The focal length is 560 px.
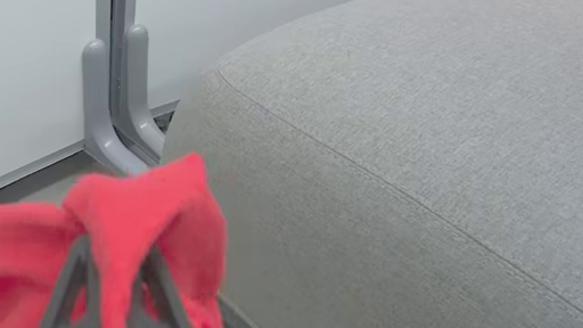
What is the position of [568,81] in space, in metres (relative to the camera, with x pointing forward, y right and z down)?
(0.561, 0.230, -0.068)

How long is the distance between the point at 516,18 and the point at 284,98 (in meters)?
0.284

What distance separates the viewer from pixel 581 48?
0.622 m

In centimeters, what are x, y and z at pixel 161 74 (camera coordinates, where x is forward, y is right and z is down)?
(91.2, -21.0, -15.0)

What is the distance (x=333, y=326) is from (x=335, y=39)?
0.279 meters

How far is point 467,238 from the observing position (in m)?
0.427

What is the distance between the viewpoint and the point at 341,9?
0.680 meters

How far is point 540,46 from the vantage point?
61.1 cm

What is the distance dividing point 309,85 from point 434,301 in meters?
0.211

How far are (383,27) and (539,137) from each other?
0.646 ft

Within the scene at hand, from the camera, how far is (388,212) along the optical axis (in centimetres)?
44.9

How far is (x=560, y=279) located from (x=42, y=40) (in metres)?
0.605

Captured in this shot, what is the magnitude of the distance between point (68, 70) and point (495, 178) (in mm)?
551

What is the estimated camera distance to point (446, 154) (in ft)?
1.533

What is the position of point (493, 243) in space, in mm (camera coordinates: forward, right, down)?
(422, 132, 55)

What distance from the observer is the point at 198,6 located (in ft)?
2.941

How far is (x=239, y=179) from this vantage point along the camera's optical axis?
0.523 meters

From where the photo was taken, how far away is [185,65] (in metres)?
0.946
